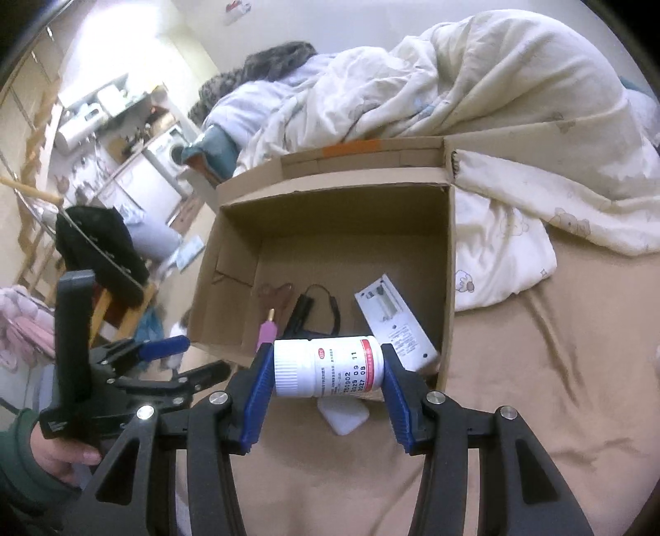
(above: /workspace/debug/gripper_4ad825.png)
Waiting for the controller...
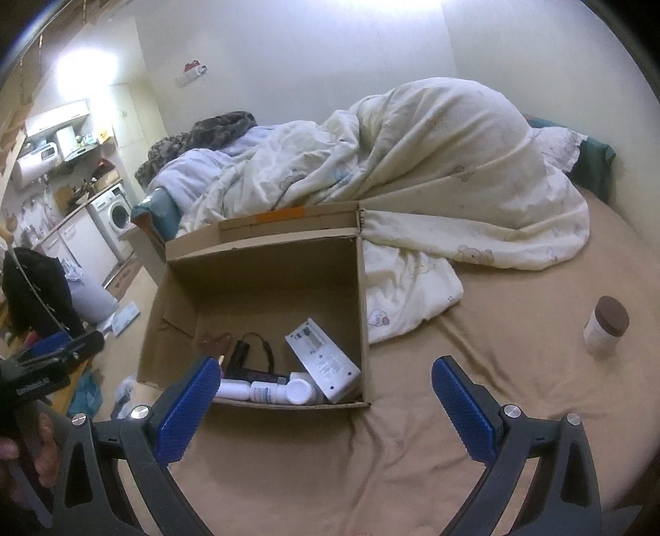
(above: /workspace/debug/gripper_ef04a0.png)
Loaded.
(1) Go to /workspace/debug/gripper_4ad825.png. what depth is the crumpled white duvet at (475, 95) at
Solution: 25.0 cm
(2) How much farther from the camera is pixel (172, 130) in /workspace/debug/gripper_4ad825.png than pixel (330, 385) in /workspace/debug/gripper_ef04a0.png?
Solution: 186.5 cm
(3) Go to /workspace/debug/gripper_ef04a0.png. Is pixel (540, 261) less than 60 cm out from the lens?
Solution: Yes
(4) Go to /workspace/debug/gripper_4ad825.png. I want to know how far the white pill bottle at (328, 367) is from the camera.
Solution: 10.8 cm
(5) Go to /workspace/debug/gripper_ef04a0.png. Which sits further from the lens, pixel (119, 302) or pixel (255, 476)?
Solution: Pixel (119, 302)
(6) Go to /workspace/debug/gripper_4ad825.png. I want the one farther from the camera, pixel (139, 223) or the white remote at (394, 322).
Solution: Pixel (139, 223)
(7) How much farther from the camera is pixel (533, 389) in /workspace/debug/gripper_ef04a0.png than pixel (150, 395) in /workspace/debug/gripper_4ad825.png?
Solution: 8.4 cm
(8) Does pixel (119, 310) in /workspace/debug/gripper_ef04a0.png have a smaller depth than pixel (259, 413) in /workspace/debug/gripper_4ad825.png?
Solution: No
